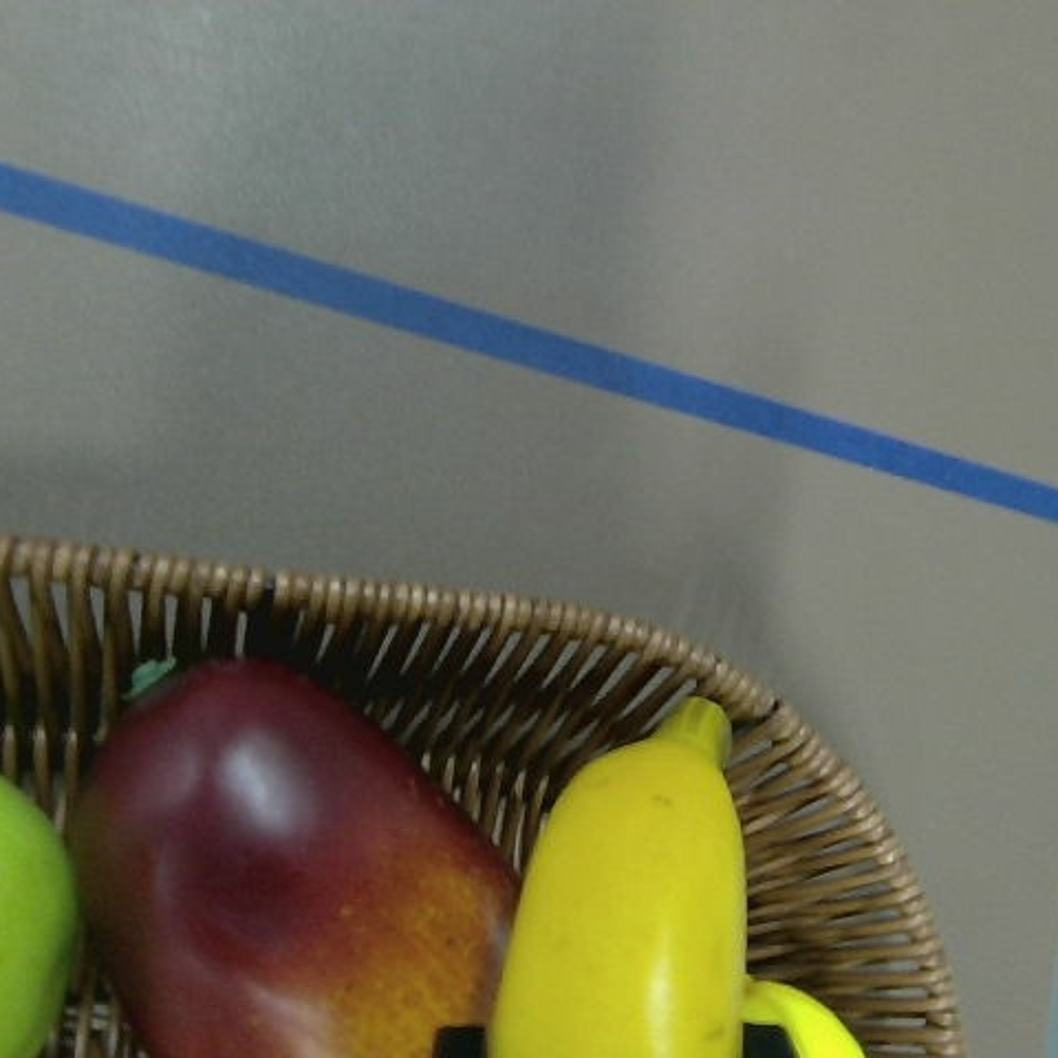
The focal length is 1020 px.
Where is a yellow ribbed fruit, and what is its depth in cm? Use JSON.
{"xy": [624, 959], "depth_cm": 13.5}
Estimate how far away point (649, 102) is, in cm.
27.5
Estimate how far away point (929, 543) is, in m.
0.292
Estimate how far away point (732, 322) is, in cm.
27.8
